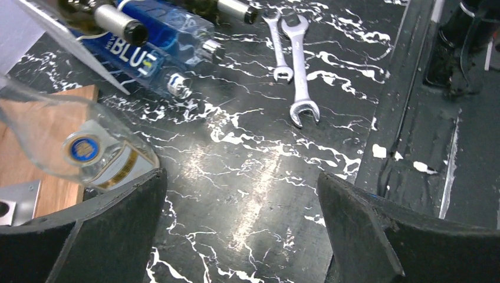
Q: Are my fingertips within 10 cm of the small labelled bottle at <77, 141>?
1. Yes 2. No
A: 2
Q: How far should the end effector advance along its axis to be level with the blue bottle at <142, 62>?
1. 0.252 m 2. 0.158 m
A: 1
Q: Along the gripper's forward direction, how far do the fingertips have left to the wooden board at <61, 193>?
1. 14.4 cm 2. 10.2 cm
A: 2
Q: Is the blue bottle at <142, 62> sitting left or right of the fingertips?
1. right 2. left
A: 2
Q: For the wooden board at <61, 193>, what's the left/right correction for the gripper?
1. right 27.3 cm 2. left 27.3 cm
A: 2
